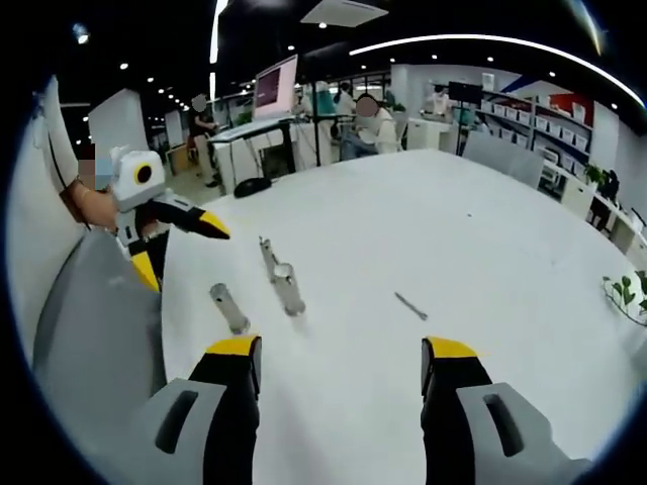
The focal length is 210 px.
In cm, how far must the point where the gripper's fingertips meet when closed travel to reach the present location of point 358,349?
8.5

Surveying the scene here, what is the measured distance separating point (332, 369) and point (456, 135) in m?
4.244

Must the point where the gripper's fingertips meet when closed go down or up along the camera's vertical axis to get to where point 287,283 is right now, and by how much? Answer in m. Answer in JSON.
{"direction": "up", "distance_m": 0.026}

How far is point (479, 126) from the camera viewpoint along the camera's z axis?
3051 millimetres

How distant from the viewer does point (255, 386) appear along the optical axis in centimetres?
7.8

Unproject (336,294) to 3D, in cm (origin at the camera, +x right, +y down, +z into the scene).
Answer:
(0.2, 5.9, 25.6)

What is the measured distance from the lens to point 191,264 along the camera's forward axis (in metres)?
0.313

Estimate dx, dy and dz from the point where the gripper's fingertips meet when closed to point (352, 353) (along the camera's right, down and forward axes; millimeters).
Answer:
(14, 44, 68)

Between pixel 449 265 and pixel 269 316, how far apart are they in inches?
10.05

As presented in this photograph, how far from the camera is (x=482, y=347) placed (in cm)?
17.5

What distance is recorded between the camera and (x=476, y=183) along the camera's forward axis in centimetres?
56.9

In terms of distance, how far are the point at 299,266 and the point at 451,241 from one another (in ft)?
0.827

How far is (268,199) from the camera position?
0.494m

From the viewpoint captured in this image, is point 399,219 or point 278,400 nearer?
point 278,400

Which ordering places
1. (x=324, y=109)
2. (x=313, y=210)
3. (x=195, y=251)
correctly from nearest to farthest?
(x=195, y=251) → (x=313, y=210) → (x=324, y=109)

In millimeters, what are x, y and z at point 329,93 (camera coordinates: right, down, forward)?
(-46, -1368, 1565)

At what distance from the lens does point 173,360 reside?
172 millimetres

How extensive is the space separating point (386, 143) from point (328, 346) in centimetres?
221.4

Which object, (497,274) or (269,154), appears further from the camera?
(269,154)

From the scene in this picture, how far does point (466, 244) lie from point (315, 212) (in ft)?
0.957

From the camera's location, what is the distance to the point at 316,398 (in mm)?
156

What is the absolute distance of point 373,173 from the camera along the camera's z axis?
613mm

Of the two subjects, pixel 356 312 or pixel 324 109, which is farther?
pixel 324 109

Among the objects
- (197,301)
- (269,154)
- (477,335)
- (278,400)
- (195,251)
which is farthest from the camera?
(269,154)

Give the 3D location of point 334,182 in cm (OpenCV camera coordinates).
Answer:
(0.0, -17.2, 56.0)

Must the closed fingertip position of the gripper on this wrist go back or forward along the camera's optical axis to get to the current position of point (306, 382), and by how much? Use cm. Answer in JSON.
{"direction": "forward", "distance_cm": 4.4}

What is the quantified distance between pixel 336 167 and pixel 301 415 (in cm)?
66.8
